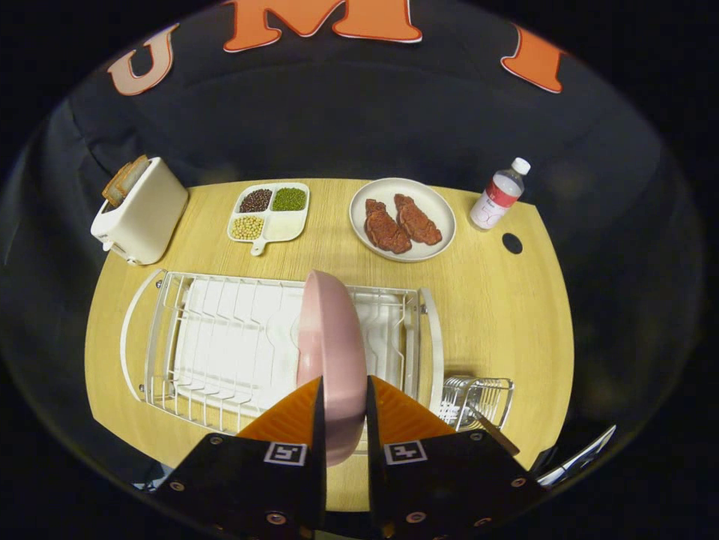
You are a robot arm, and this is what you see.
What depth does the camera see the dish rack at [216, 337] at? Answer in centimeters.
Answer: Approximately 32.4 cm
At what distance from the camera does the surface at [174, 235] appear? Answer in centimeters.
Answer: Approximately 41.1 cm
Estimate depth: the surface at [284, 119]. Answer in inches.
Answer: Approximately 15.5 in
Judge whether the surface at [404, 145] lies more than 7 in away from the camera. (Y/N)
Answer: Y
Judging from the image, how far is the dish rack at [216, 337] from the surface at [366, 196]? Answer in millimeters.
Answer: Approximately 388 mm
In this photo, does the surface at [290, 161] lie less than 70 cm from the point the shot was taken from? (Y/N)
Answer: Y
